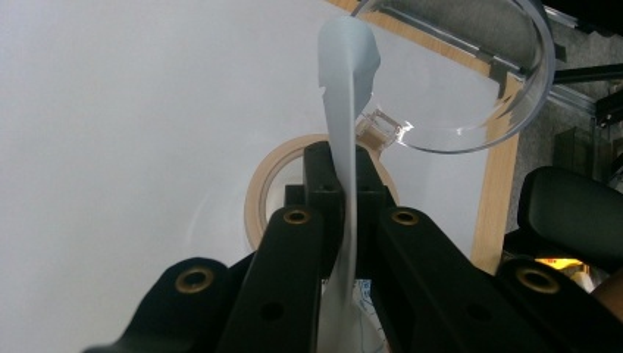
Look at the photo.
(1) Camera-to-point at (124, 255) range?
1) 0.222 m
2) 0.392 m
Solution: 1) 0.222 m
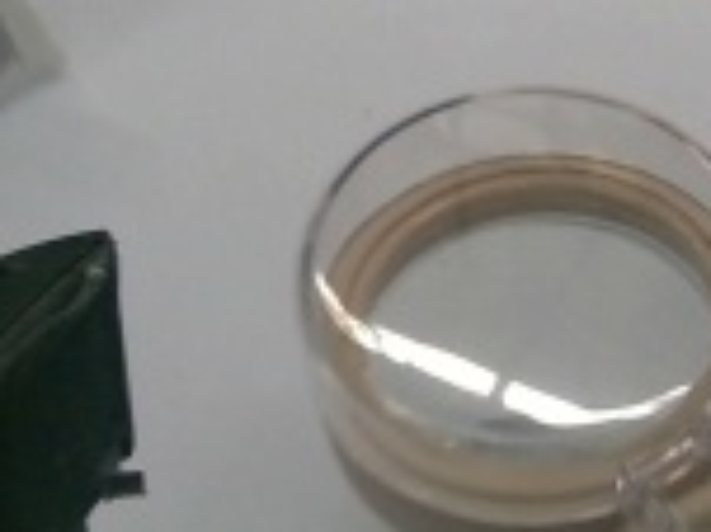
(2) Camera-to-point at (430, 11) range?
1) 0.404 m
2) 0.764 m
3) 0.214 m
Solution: 1) 0.404 m
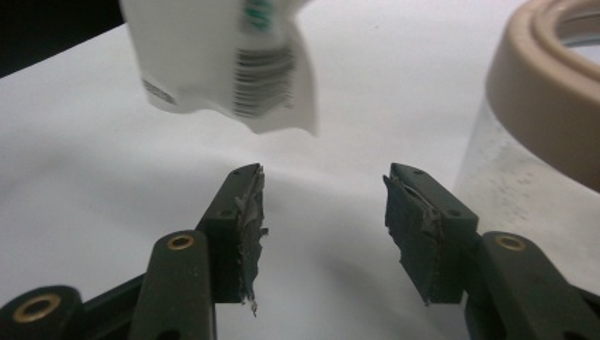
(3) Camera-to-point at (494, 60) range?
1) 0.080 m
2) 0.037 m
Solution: 1) 0.080 m
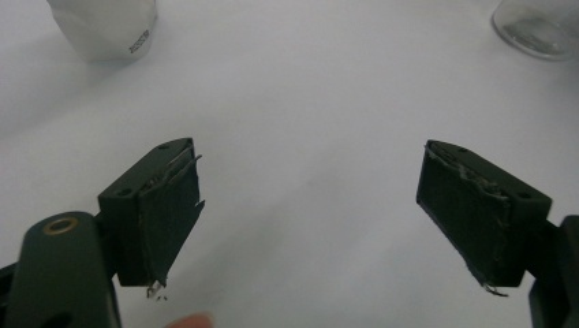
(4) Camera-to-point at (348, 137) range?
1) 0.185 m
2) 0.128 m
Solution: 1) 0.185 m
